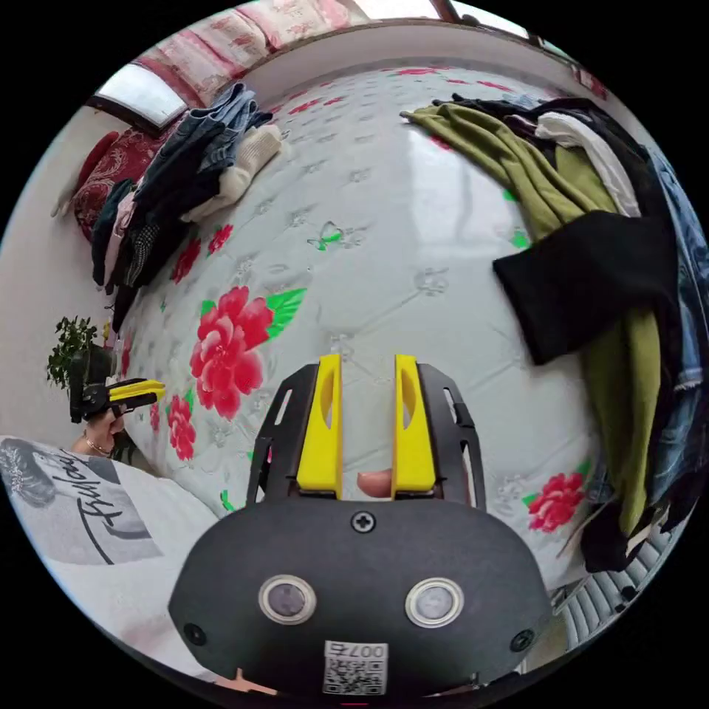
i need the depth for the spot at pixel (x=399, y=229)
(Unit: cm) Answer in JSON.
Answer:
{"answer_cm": 20.4}
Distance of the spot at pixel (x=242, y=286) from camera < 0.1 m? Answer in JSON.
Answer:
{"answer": false}
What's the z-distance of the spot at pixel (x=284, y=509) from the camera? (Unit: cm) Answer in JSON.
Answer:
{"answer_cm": 4.5}
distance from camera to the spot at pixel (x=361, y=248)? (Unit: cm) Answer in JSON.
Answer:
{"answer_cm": 21.4}
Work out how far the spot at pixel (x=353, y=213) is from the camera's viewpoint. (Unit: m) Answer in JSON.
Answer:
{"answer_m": 0.227}
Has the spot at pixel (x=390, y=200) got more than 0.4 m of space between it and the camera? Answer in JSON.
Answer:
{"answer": false}
